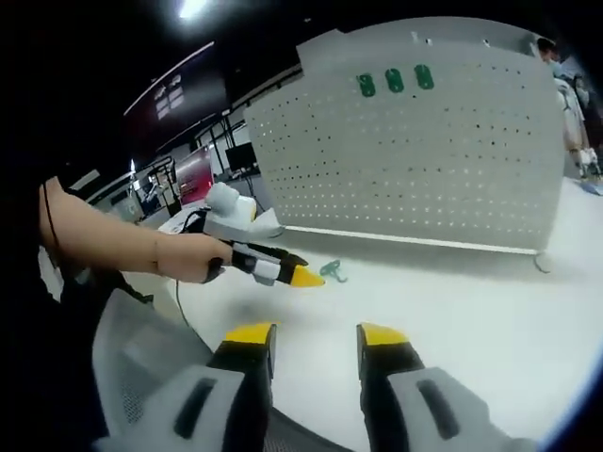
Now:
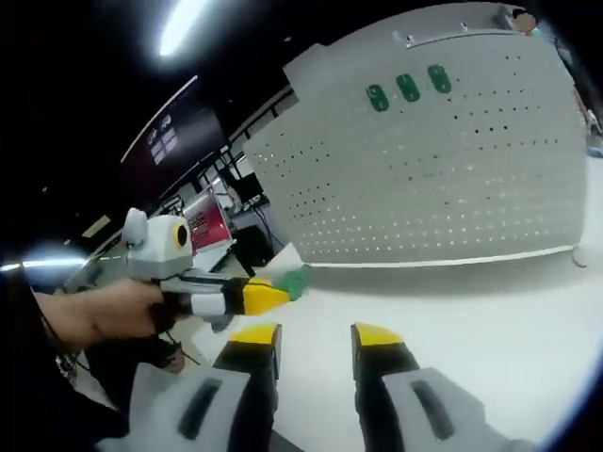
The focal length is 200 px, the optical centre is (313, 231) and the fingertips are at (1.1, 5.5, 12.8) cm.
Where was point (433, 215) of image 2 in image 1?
[412, 194]
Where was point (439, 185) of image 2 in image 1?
[421, 171]
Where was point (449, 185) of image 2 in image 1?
[431, 171]
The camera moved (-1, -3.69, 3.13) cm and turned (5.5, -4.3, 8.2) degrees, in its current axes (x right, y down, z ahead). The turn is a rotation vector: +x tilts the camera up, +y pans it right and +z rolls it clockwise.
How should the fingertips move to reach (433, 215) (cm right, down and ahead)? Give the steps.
In image 1: (412, 194)
Lens distortion: too large to triangulate
Depth ≈ 28.8 cm
Right of the camera ≈ 20.0 cm
Down from the camera ≈ -2.6 cm
From the fingertips = (right, down, depth) − fingertips = (20.0, -2.6, 28.8) − (1.1, 5.5, 12.8) = (18.9, -8.1, 16.0) cm
Would the fingertips close on that exact spot? no
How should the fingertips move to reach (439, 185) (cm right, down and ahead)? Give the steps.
In image 1: (421, 171)
Lens distortion: too large to triangulate
Depth ≈ 25.8 cm
Right of the camera ≈ 19.4 cm
Down from the camera ≈ -7.0 cm
From the fingertips = (right, down, depth) − fingertips = (19.4, -7.0, 25.8) − (1.1, 5.5, 12.8) = (18.3, -12.5, 13.0) cm
Would the fingertips close on that exact spot? no
